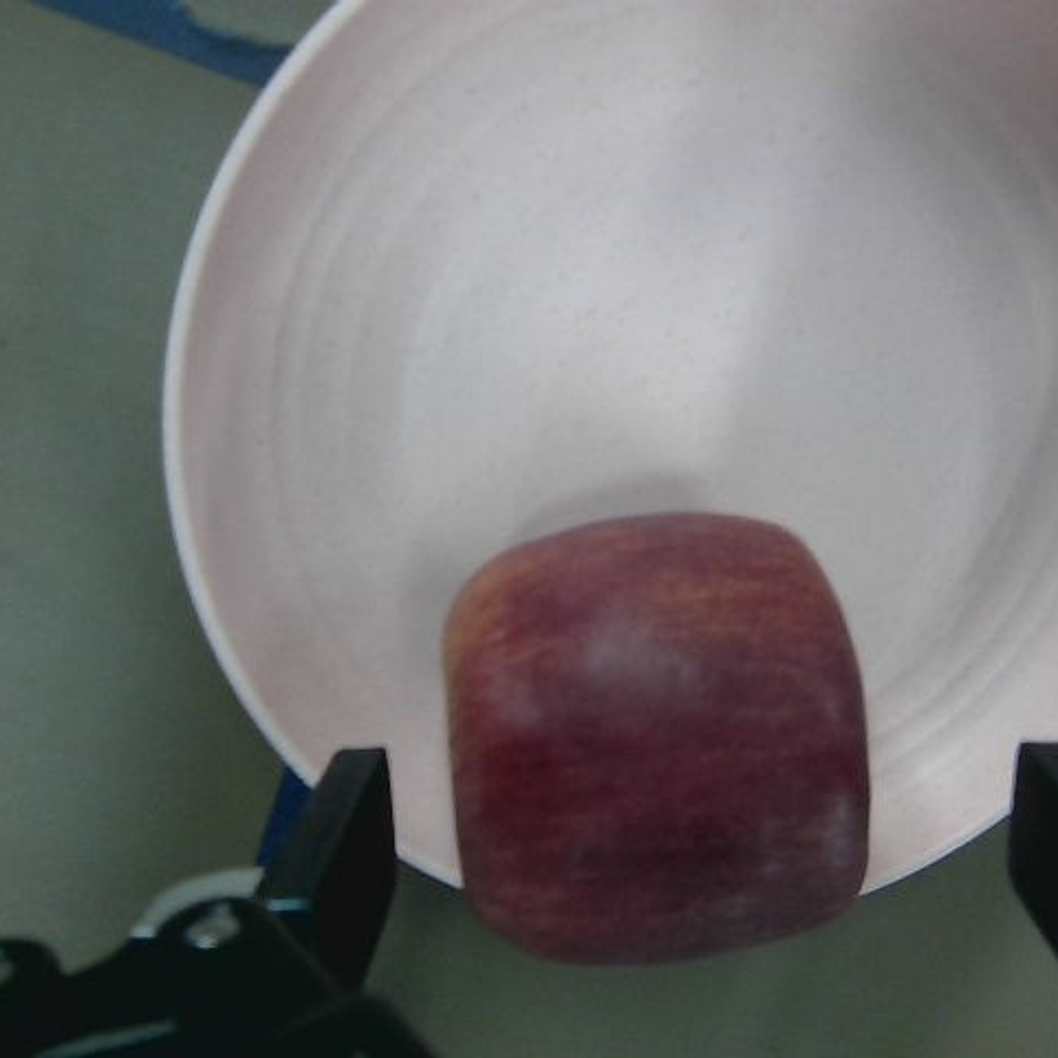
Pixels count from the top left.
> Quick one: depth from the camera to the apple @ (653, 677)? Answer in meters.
Around 0.151 meters.
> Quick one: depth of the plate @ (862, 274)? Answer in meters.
Around 0.203 meters.
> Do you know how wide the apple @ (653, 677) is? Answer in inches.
Around 2.5 inches.
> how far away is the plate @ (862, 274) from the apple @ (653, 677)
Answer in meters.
Around 0.098 meters.
